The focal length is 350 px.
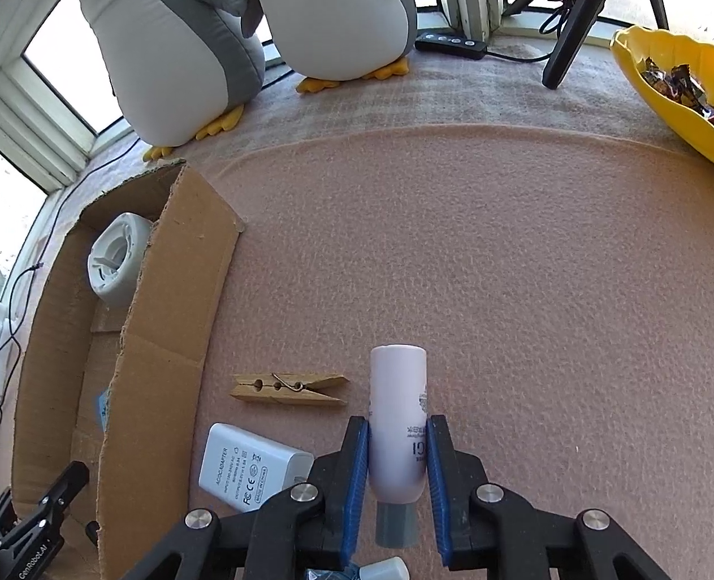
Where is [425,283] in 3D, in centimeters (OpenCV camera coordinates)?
(3.2, -0.3, 16.5)

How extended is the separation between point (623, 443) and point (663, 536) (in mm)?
53

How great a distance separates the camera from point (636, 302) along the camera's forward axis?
0.415ft

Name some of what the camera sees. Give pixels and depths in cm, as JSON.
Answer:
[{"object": "white charger", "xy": [242, 467], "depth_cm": 12.9}, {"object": "pink bottle", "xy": [398, 419], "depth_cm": 10.8}, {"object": "clothespin", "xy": [289, 389], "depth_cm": 15.1}]

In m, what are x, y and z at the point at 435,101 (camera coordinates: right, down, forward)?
(0.054, -0.146, 0.234)

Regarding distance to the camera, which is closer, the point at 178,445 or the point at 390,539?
the point at 390,539

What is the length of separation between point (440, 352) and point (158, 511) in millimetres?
161

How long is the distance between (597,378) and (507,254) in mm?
73

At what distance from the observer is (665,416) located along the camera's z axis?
10.0cm

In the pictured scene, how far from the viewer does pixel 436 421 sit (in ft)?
0.356

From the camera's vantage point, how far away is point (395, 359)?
116mm

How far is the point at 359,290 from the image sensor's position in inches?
6.88

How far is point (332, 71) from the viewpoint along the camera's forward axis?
26.6 centimetres

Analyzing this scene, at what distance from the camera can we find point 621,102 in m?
0.188

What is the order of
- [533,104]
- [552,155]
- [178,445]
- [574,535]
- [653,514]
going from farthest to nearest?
1. [533,104]
2. [552,155]
3. [178,445]
4. [653,514]
5. [574,535]

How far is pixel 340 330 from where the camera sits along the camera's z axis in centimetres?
16.8

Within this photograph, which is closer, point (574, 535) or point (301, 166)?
point (574, 535)

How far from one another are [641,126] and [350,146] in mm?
217
